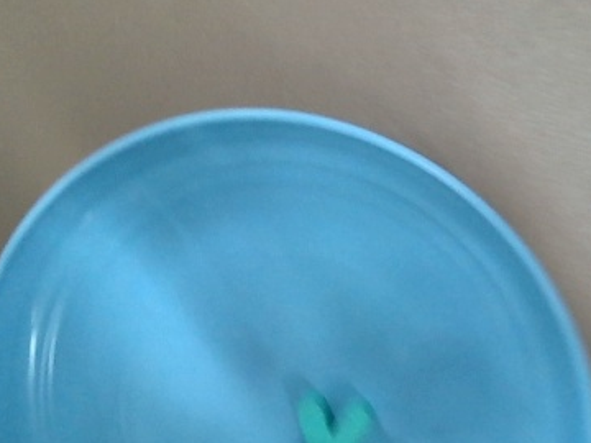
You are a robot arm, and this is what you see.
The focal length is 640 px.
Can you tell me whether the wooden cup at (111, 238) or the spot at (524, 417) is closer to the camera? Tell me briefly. I don't see a wooden cup.
what depth is the spot at (586, 168) at
[inches] Tell me briefly. 7.2 inches from the camera.
The spot at (568, 406) and the spot at (358, 71): distance? [inches] Tell me briefly. Roughly 4.6 inches.
camera to the blue plate at (138, 335) distance pls
[inches] Tell me briefly. Around 8.7 inches.
